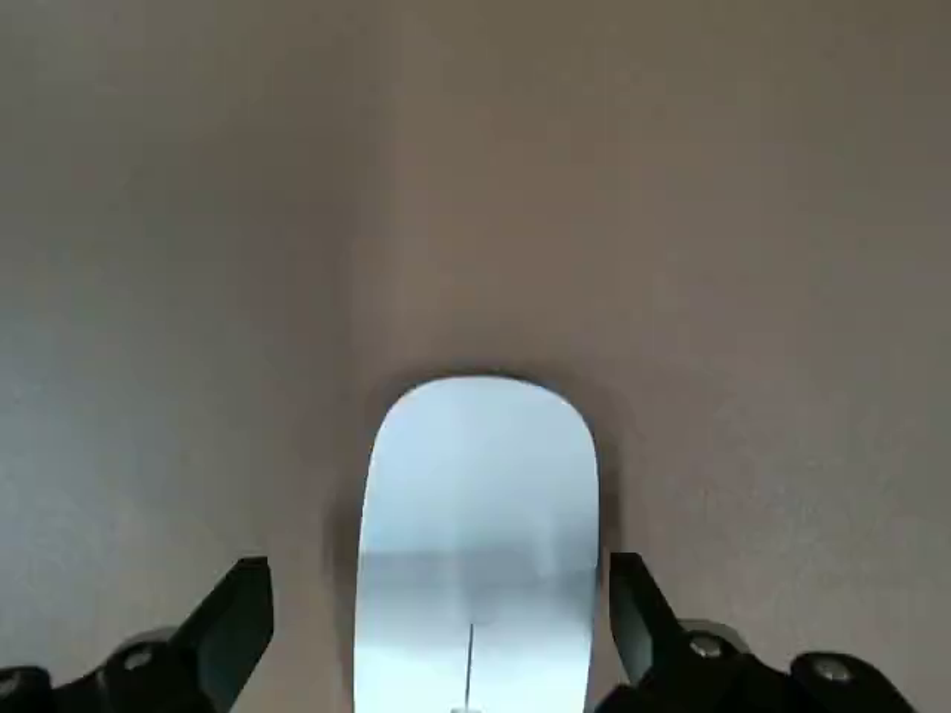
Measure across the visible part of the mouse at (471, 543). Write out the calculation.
Physical size ≈ 5.7 cm
Edges: (358, 543), (598, 543)
Apparent size = 598 − 358 = 240 px
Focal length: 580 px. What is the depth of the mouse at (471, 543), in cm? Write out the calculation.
Depth = focal length × physical size / apparent size = 580 × 5.7 / 240 = 13.8 cm
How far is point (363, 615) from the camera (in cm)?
13.9
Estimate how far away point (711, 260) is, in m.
0.150
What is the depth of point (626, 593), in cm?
12.2
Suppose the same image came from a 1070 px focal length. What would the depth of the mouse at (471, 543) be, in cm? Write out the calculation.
Depth = focal length × physical size / apparent size = 1070 × 5.7 / 240 = 25.4 cm
